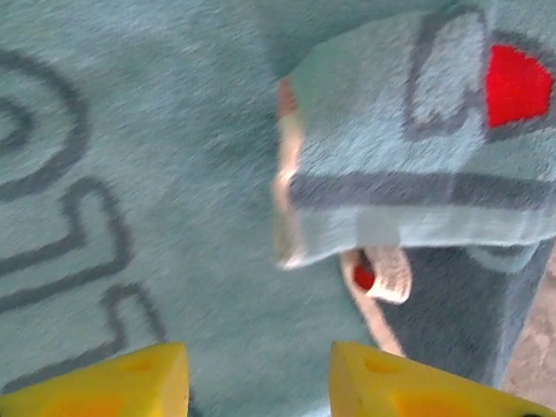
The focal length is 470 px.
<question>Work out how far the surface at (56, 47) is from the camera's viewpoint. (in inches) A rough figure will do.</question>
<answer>The surface at (56, 47) sits about 5 inches away.</answer>
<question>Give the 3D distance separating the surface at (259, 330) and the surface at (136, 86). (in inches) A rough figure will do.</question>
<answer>About 4 inches, straight-line.</answer>
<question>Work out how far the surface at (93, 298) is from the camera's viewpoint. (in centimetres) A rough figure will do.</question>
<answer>Depth: 13 centimetres.</answer>
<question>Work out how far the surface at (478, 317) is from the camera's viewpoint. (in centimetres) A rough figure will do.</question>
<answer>About 18 centimetres.</answer>
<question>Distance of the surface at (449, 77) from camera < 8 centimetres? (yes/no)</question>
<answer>no</answer>
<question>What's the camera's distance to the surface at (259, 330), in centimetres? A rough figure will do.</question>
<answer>About 16 centimetres.</answer>
